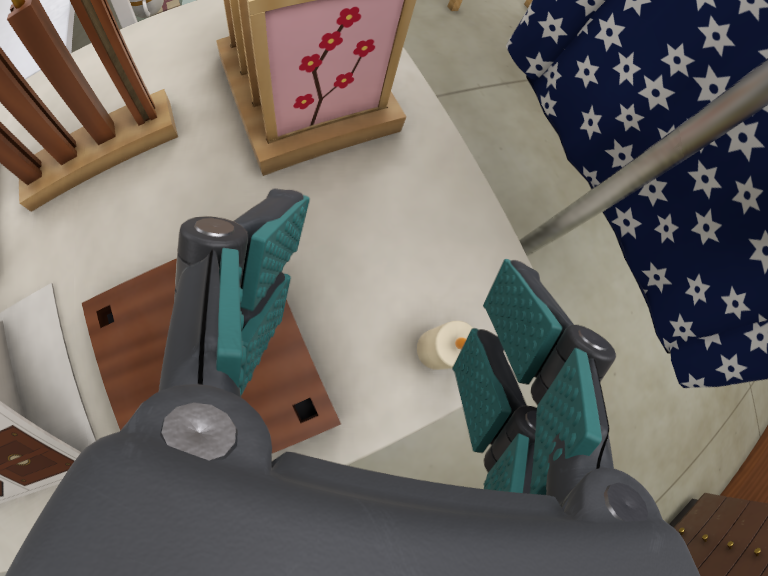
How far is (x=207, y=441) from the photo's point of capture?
35mm

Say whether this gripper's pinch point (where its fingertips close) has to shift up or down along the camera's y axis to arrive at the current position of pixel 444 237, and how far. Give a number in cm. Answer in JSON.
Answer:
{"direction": "up", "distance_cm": 5.7}

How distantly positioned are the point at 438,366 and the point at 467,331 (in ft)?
0.13

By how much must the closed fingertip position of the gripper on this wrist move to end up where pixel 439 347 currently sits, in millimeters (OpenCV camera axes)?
(42, 39, 172)

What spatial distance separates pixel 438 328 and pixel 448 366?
3.2cm

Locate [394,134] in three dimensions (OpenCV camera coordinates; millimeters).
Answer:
(11, -166, 406)

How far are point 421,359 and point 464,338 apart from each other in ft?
0.23

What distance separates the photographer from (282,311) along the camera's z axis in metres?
0.14

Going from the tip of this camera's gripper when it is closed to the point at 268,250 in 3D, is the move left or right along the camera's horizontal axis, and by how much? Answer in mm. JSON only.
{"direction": "left", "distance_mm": 28}

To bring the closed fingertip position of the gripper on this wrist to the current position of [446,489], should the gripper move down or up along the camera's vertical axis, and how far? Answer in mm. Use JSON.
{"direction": "down", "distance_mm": 18}

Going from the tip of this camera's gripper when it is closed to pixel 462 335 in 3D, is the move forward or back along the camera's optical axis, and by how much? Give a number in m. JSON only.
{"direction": "forward", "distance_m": 0.178}

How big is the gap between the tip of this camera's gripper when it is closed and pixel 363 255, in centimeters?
24.5

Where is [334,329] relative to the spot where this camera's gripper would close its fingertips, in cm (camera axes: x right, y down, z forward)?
(-4.6, 3.0, 22.1)

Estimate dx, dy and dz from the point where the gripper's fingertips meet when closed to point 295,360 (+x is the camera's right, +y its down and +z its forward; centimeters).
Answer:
(-7.3, 5.2, 18.3)

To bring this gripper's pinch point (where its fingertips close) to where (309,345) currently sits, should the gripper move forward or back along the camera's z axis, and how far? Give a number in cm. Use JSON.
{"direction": "forward", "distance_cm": 21.4}

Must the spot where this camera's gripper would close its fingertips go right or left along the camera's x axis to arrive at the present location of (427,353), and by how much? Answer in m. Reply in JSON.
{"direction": "right", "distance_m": 0.035}

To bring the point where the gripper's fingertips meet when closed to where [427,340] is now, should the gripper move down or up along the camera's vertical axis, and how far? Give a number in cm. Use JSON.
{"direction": "down", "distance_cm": 3.7}

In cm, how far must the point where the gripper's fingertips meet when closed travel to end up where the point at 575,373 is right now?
6.6

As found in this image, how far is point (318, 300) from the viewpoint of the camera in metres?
0.35

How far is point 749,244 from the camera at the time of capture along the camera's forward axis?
0.836 ft
